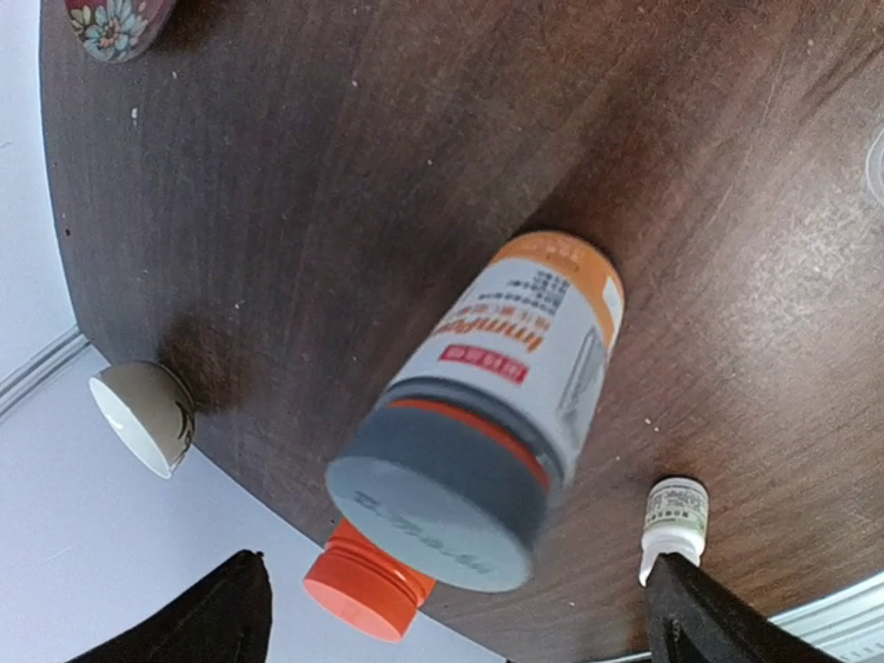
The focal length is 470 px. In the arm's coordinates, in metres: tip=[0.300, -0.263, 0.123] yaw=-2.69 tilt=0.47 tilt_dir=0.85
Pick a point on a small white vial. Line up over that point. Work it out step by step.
Small white vial: pixel (677, 517)
Going straight down, the gripper lands at: (470, 567)
Error right in the picture ≈ 0.062 m
Error up in the picture ≈ -0.067 m (measured in the arm's xy plane; from this camera angle, the point appears above the landing spot)
Picture right, in the arm's axes = (cos(yaw), sin(yaw)) = (cos(-2.69), sin(-2.69)) = (-0.900, -0.436)
Picture up, in the arm's axes = (-sin(yaw), cos(yaw)) = (0.436, -0.900)
Move = error right * picture right + error up * picture up = 0.062 * (-0.900, -0.436) + (-0.067) * (0.436, -0.900) = (-0.085, 0.033) m
New position = tip + move = (0.300, -0.263) + (-0.085, 0.033) = (0.215, -0.230) m
Distance to move = sqrt((-0.085)^2 + 0.033^2) = 0.091 m
Lined up to begin with (within 0.02 m)? 0.091 >= 0.02, so no
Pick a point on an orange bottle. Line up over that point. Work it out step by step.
Orange bottle: pixel (366, 587)
Going straight down, the gripper lands at: (470, 567)
Error right in the picture ≈ -0.048 m
Error up in the picture ≈ -0.079 m
Picture right, in the arm's axes = (cos(yaw), sin(yaw)) = (cos(-2.69), sin(-2.69)) = (-0.900, -0.436)
Picture up, in the arm's axes = (-sin(yaw), cos(yaw)) = (0.436, -0.900)
Move = error right * picture right + error up * picture up = -0.048 * (-0.900, -0.436) + (-0.079) * (0.436, -0.900) = (0.009, 0.092) m
New position = tip + move = (0.300, -0.263) + (0.009, 0.092) = (0.309, -0.171) m
Distance to move = sqrt(0.009^2 + 0.092^2) = 0.092 m
Lined up to begin with (within 0.02 m)? 0.092 >= 0.02, so no
